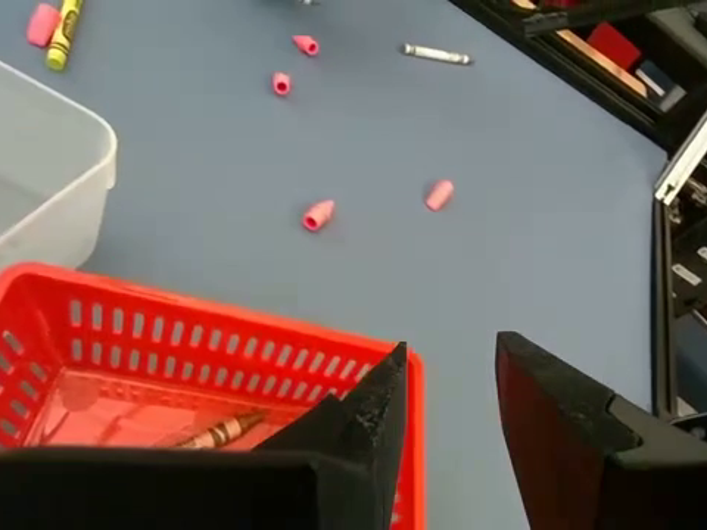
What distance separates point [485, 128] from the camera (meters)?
The depth is 0.430 m.

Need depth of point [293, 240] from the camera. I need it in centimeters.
About 28.4 cm.

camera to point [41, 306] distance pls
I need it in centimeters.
17.6 cm.

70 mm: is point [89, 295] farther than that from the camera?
Yes

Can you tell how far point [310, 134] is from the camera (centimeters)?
Point [310, 134] sits about 33.9 cm away.

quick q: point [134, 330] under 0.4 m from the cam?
Yes

